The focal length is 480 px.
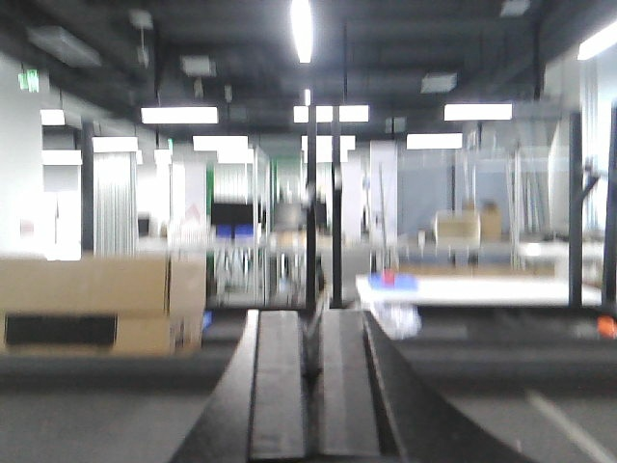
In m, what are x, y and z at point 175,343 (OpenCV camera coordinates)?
(-0.282, 0.277, 1.033)

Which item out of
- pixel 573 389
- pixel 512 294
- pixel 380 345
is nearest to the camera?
pixel 380 345

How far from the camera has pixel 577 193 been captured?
1763mm

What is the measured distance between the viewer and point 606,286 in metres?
1.738

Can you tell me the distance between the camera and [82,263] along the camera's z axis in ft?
3.309

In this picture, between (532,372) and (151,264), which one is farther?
(151,264)

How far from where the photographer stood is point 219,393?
0.083 meters

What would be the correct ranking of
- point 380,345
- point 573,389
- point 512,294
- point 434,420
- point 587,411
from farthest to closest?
point 512,294
point 573,389
point 587,411
point 380,345
point 434,420

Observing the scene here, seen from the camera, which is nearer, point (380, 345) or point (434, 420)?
point (434, 420)

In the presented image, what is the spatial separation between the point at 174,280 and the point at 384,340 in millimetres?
979

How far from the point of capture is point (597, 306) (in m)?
1.651

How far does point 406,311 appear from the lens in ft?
5.369

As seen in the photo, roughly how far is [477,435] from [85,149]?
2.305m

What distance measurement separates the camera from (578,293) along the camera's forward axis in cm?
176.3

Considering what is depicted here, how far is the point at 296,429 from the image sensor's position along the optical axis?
7.6 centimetres

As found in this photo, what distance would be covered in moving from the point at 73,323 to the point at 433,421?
3.537 ft

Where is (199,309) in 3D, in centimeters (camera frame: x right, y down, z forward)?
(-26.2, 22.9, 116.5)

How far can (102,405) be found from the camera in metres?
0.922

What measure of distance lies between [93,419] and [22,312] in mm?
306

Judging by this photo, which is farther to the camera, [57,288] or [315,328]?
[57,288]

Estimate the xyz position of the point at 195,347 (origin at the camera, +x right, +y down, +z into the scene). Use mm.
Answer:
(-266, 317, 1144)

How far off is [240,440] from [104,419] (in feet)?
3.037
